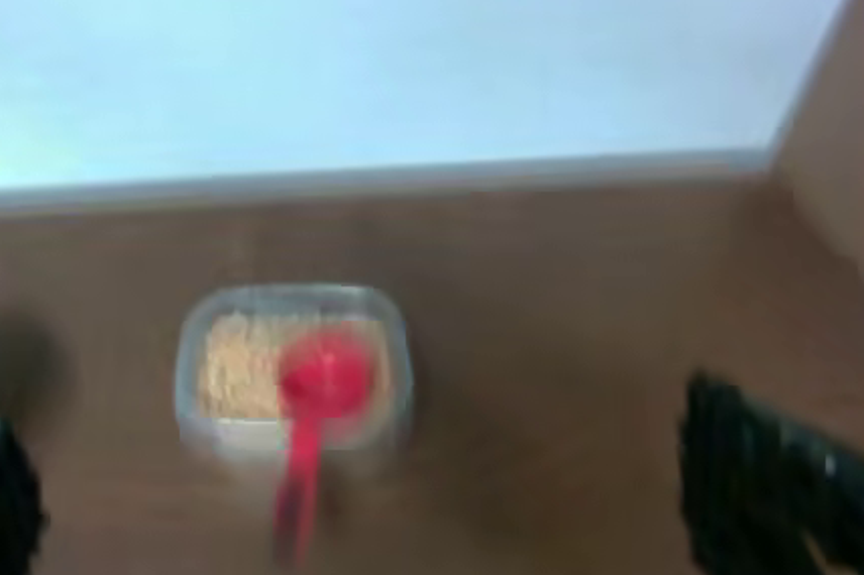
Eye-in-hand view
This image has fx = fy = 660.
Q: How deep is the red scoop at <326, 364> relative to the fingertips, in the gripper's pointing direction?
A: 12.1 in
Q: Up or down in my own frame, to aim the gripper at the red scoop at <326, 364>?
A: down
